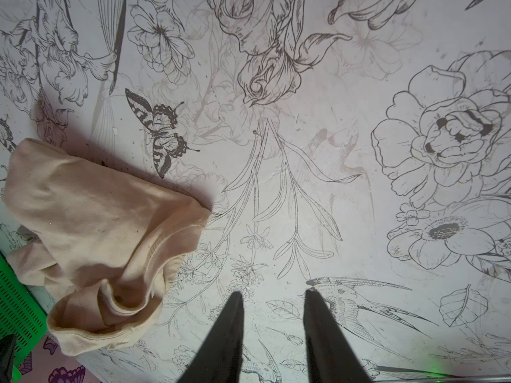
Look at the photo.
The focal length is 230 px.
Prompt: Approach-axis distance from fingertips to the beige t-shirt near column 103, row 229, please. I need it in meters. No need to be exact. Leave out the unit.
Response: 0.13

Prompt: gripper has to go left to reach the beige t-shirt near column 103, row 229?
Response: Yes

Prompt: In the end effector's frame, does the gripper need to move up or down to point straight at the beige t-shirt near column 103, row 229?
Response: down

